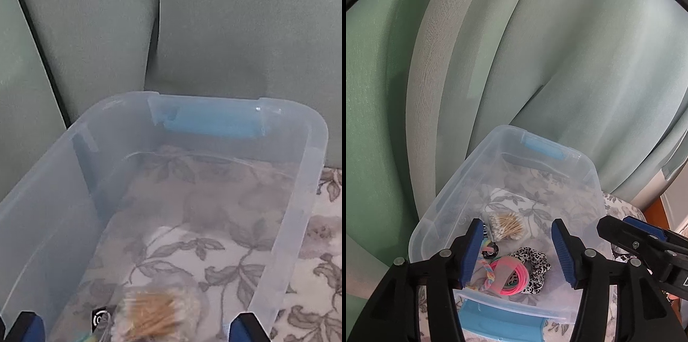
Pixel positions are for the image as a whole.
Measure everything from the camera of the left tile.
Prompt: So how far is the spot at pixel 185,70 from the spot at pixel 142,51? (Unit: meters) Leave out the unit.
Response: 0.048

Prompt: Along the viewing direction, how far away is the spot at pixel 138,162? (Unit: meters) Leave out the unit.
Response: 0.371

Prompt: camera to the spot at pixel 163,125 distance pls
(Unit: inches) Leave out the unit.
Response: 13.2

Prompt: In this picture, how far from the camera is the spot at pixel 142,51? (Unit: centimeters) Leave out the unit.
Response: 36.3

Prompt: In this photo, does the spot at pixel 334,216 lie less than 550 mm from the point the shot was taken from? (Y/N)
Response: Y

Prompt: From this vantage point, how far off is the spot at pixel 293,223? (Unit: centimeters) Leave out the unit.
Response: 18.8

